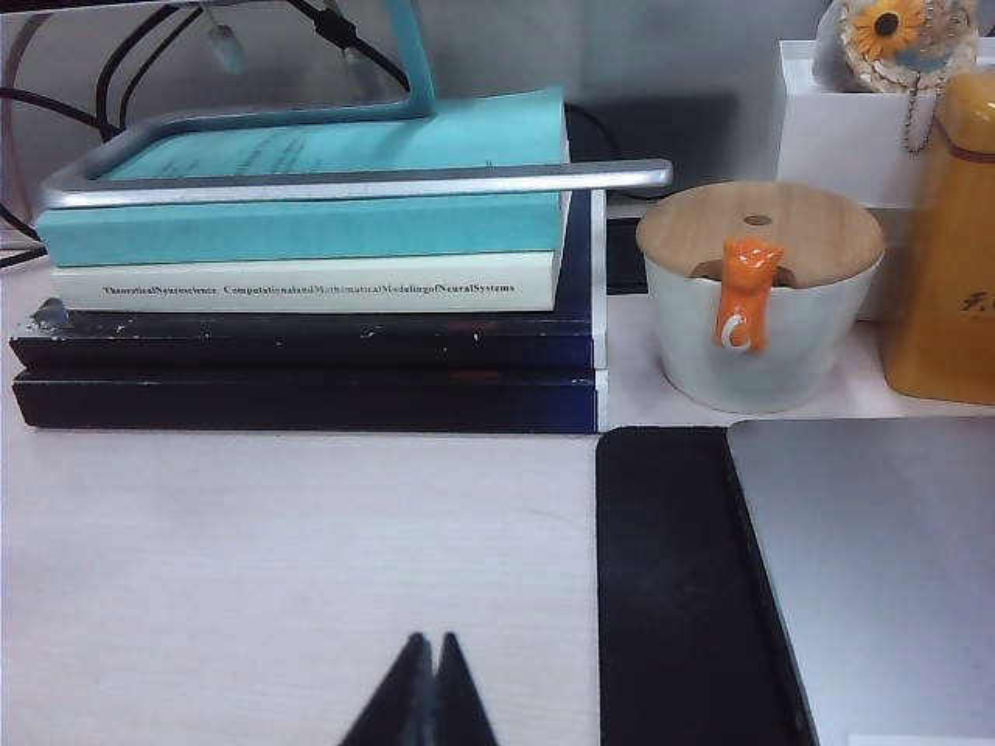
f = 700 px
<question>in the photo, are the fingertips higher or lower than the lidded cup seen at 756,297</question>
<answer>Lower.</answer>
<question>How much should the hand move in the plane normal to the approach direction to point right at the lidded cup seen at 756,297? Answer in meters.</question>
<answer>0.101 m to the right; 0.037 m down.</answer>
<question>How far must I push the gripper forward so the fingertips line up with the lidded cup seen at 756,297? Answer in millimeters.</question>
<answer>Around 187 mm.</answer>
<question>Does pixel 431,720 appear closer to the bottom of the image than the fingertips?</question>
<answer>Yes.</answer>
